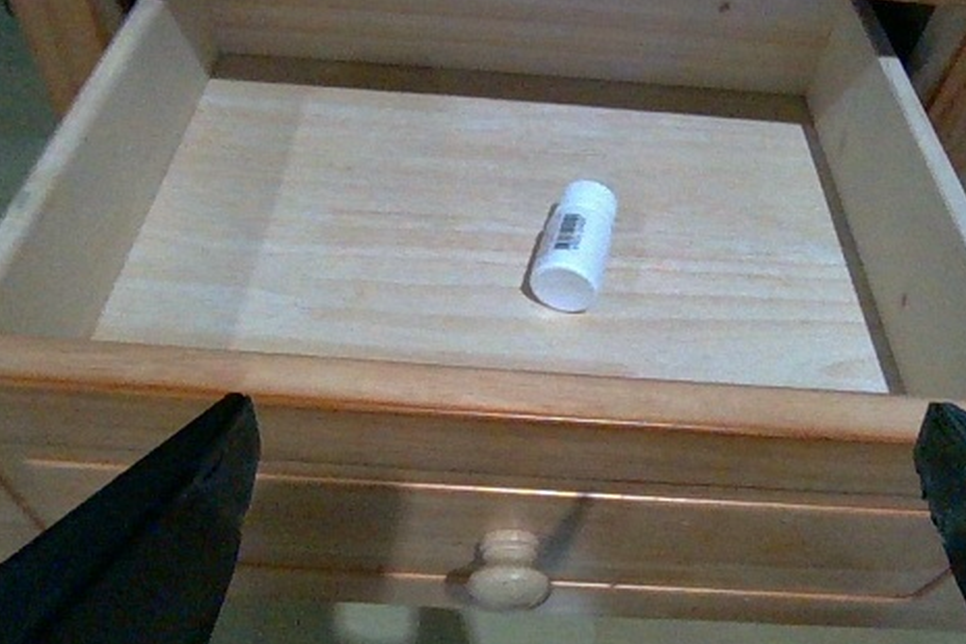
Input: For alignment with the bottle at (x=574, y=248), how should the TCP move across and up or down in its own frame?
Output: 1.8 cm right; 10.1 cm down
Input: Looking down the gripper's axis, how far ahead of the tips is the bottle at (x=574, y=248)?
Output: 22.6 cm
